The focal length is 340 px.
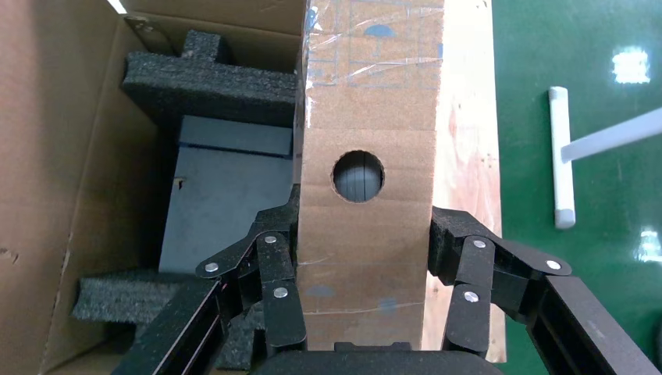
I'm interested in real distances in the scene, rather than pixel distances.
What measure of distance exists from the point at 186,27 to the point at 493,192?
970 millimetres

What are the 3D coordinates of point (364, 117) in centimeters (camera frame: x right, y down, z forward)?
(1.1, -2.7, 12.5)

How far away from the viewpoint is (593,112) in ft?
4.059

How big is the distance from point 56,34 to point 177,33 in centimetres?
15.2

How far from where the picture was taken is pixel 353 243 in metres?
0.128

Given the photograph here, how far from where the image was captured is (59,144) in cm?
33.2

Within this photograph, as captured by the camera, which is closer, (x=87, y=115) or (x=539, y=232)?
(x=87, y=115)

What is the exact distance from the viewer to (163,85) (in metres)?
0.408

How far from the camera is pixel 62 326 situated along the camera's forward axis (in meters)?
0.362

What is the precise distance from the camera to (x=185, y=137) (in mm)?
483

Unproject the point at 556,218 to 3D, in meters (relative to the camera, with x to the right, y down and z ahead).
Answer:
(0.793, 0.096, 1.202)

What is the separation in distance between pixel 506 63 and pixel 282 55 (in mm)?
1038

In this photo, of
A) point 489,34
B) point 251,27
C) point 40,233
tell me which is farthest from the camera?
point 489,34

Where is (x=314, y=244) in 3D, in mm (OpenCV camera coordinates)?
(-7, 20, 127)

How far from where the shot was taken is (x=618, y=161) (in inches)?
49.08

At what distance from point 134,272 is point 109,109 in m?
0.206

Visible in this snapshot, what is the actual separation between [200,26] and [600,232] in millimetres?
1435

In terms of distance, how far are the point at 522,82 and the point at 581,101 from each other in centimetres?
23.8

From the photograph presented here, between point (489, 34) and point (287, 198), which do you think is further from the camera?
point (489, 34)

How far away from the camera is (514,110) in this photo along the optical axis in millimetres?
1201

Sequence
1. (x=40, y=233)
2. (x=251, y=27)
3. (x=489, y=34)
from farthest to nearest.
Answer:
(x=489, y=34) > (x=251, y=27) > (x=40, y=233)

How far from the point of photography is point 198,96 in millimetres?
424

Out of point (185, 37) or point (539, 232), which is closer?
point (185, 37)
